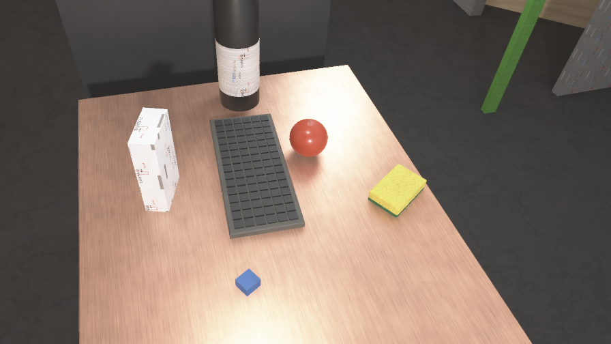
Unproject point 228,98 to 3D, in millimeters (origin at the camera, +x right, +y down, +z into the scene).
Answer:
(-166, -157, 1014)

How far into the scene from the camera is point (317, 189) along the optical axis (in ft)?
2.923

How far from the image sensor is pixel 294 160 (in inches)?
37.00

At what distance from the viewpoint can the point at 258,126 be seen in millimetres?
977

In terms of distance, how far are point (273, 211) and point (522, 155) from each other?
4.702ft

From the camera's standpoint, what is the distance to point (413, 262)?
792 millimetres

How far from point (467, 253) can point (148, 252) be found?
53.3 cm

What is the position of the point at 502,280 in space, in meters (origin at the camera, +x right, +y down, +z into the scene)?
(0.620, 0.342, 1.490)

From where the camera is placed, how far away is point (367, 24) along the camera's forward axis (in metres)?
2.554

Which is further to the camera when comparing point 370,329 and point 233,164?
point 233,164

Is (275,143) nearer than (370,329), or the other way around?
(370,329)

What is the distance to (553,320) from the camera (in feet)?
4.615

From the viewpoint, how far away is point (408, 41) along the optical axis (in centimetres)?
246.4

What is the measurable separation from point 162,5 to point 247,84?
327 millimetres

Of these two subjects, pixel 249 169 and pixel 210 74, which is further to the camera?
pixel 210 74

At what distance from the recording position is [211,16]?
1.175 m

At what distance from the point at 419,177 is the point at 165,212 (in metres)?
0.469
